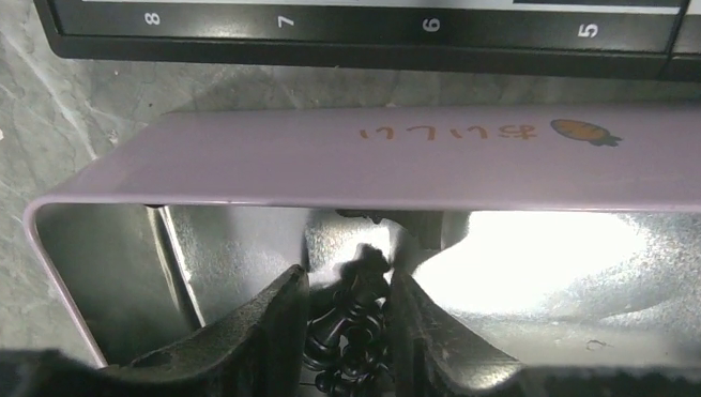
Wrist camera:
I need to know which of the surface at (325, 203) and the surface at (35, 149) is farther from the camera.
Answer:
The surface at (35, 149) is farther.
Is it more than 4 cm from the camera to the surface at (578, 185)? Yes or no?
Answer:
Yes
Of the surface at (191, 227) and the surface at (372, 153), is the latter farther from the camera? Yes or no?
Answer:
No
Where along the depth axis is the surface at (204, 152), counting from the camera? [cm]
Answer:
About 10.8 cm from the camera.
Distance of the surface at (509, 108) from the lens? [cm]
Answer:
It's roughly 11.6 cm from the lens.
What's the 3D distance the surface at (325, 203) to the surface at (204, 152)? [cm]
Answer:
3.9 cm
